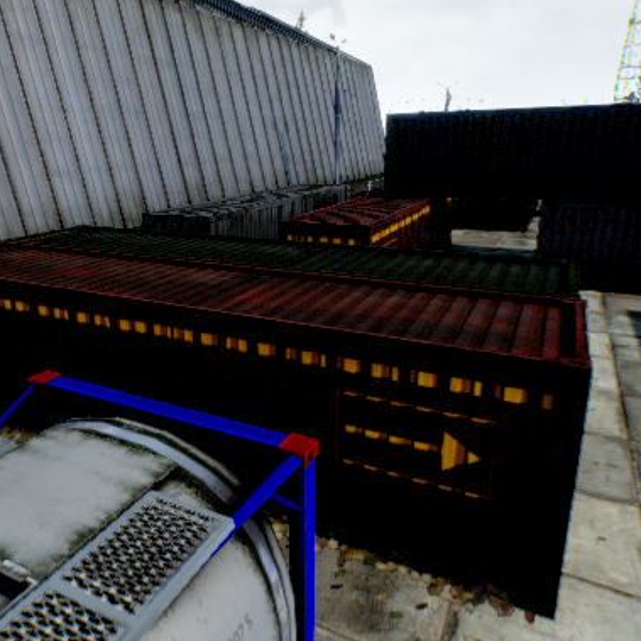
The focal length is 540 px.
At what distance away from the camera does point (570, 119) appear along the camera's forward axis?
59.4ft

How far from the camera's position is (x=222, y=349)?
23.9 feet

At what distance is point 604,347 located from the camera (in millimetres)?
14487

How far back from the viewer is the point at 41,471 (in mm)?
3738

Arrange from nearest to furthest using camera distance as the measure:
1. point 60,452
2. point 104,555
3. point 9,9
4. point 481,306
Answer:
point 104,555 < point 60,452 < point 481,306 < point 9,9

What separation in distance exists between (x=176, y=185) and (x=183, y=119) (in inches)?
131

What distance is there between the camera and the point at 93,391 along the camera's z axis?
15.9 ft

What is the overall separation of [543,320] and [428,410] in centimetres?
216

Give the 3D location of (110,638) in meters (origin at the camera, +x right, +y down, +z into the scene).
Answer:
(-1.00, 1.49, 2.54)

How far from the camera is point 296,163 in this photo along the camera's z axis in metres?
33.7

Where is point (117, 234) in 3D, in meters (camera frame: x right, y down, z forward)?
(-5.39, -2.30, 13.65)

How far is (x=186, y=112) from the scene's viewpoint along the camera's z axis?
2381cm

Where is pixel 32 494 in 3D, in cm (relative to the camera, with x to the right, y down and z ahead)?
(-193, 116, 349)

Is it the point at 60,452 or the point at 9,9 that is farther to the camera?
the point at 9,9

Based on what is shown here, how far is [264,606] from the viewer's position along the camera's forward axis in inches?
153

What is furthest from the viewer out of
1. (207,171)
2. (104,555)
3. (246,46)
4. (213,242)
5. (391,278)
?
(246,46)

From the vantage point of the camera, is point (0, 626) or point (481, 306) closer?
point (0, 626)

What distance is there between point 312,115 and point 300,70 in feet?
9.94

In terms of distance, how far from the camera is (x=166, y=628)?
10.3 feet

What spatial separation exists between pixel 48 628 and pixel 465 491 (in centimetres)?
496

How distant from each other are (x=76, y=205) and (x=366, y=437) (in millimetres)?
15251

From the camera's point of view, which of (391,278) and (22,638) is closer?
(22,638)

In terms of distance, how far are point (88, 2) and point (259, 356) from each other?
18.9 meters
